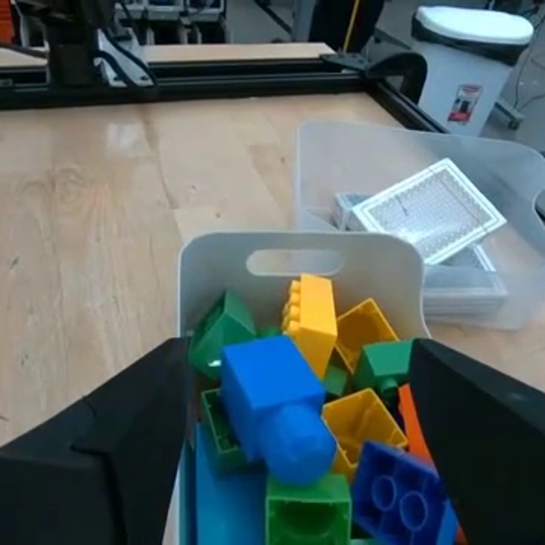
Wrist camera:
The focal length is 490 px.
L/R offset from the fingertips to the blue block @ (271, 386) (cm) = left 0.5
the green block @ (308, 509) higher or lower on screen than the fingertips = lower
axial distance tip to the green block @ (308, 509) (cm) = 3.8
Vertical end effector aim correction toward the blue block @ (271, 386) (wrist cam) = down
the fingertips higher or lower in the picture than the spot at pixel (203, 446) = higher
